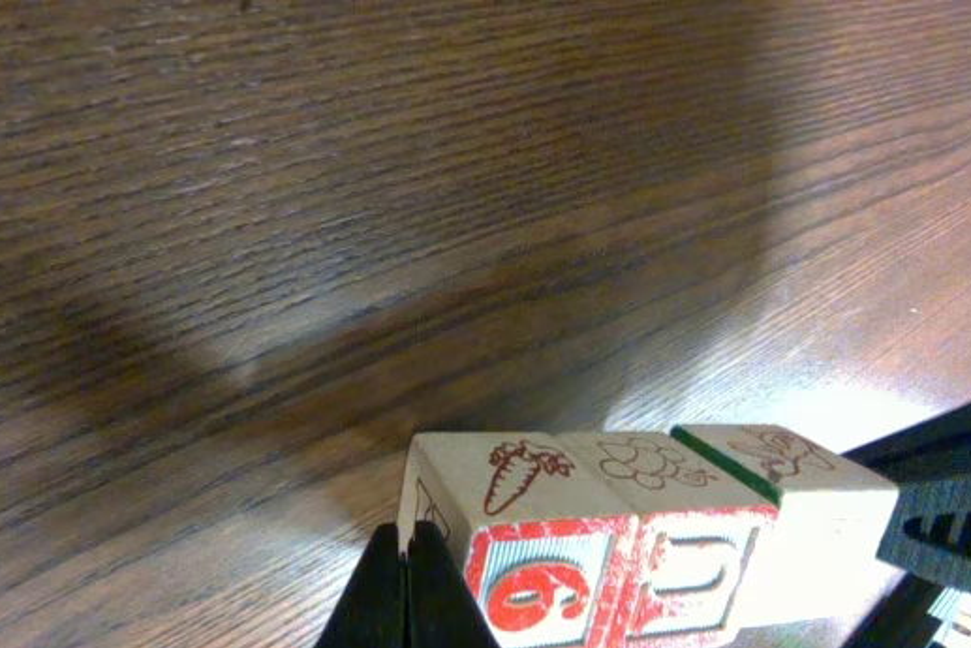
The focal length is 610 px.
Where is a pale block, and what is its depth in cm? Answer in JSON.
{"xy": [538, 528], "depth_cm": 9.3}
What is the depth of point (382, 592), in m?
0.072
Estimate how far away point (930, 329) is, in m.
0.294
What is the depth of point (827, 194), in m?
0.191
